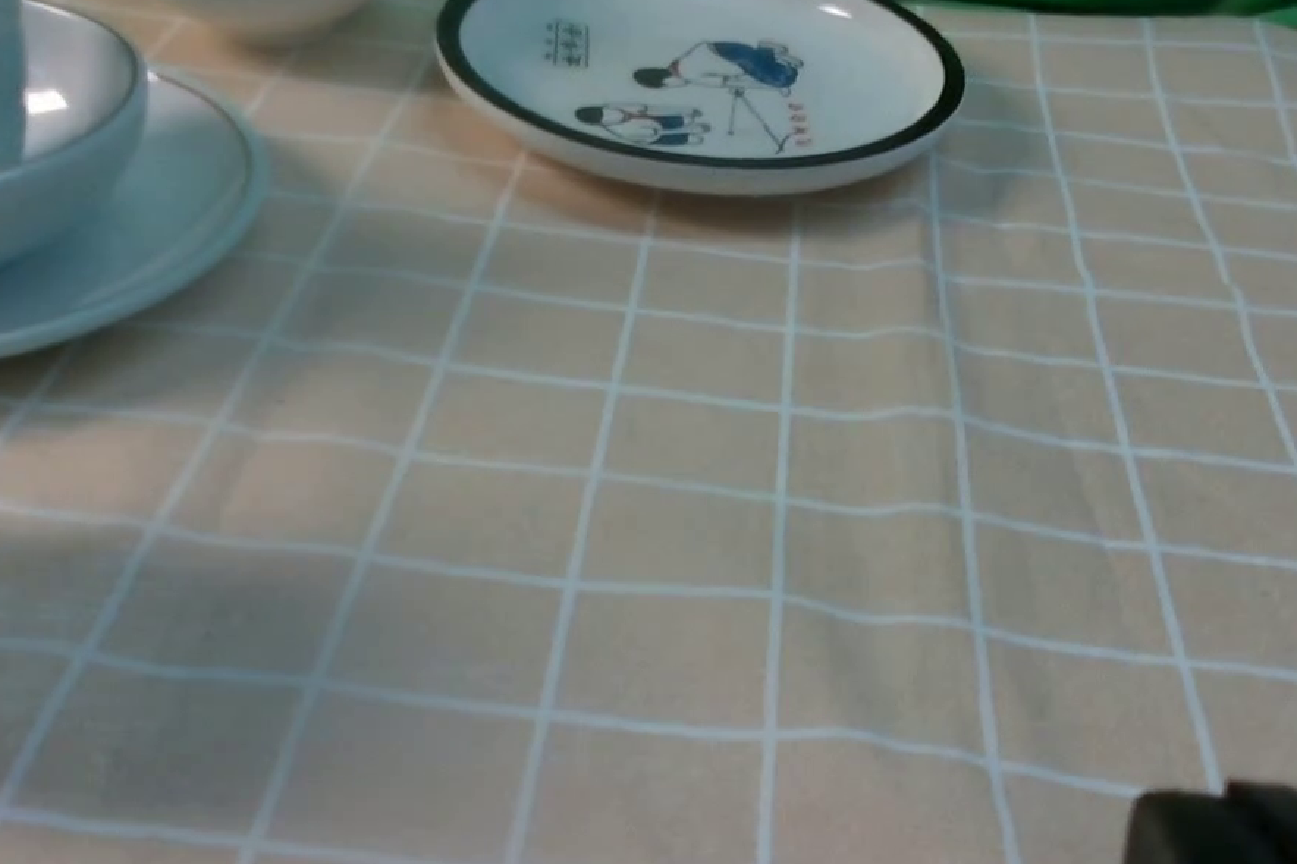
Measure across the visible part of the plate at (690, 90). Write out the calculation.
Real size ~ 17.4 cm
Opposite edges: (458, 92), (961, 92)
Size in pixels = 961 - 458 = 503 px
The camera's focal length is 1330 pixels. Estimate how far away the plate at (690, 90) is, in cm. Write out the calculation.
Depth = focal length * real size / size in pixels = 1330 * 17.4 / 503 = 46.0 cm
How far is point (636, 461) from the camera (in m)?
0.343
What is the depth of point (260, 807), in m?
0.257
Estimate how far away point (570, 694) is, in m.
0.284
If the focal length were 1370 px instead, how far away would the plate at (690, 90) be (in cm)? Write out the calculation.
Depth = focal length * real size / size in pixels = 1370 * 17.4 / 503 = 47.4 cm
